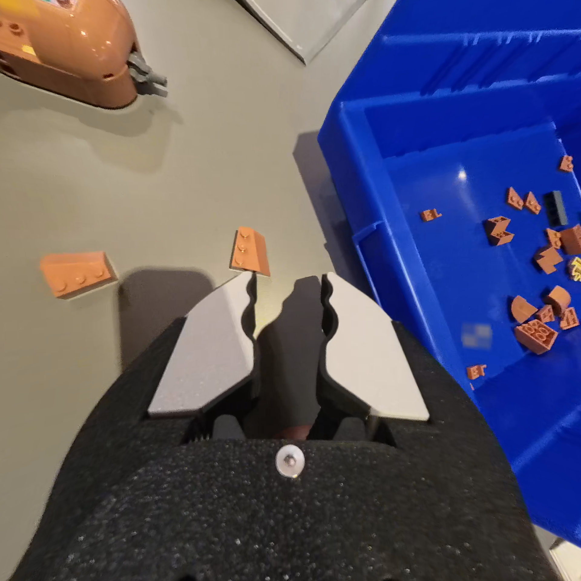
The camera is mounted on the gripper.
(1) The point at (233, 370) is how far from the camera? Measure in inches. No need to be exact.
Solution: Approx. 3 in.
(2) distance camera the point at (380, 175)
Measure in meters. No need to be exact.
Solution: Approx. 0.12 m.
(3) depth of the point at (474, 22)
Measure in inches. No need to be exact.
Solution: Approx. 4 in.
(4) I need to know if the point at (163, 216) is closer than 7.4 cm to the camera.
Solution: No.
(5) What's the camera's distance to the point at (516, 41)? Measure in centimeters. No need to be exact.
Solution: Approx. 12 cm.
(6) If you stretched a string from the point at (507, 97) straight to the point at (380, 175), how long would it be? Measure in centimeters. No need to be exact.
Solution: Approx. 13 cm.
